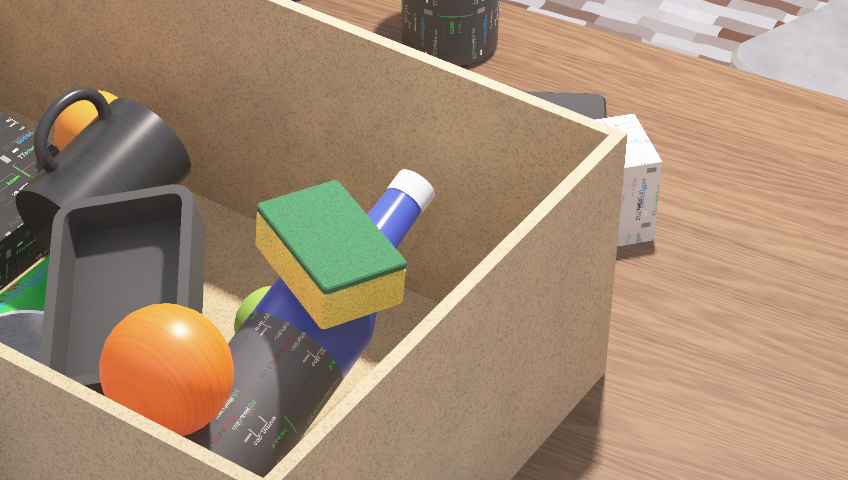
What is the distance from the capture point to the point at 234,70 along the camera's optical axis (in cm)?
158.4

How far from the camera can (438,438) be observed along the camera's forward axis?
4.335 ft

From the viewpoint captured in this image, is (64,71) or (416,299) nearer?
(416,299)

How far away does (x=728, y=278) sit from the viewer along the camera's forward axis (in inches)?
64.01

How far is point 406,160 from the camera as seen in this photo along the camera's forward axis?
5.015ft

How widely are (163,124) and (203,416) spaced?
0.317 metres

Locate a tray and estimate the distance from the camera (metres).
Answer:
[117,270], 1.437 metres

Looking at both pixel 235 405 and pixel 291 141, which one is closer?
pixel 235 405

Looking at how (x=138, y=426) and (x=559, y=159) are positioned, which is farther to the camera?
(x=559, y=159)

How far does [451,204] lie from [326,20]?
0.529 ft

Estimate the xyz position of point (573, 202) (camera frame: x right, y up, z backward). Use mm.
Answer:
(97, 24, -1366)

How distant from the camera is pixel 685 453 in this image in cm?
148.0

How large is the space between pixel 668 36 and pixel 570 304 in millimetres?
1924

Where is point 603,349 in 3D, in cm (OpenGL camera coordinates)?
(13.0, -8.0, -152.1)

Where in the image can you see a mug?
(99, 158)

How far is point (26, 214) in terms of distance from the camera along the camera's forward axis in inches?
60.01

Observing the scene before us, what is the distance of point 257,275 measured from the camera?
5.306ft

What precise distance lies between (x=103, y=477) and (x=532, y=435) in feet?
1.146

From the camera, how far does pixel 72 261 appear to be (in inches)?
56.82
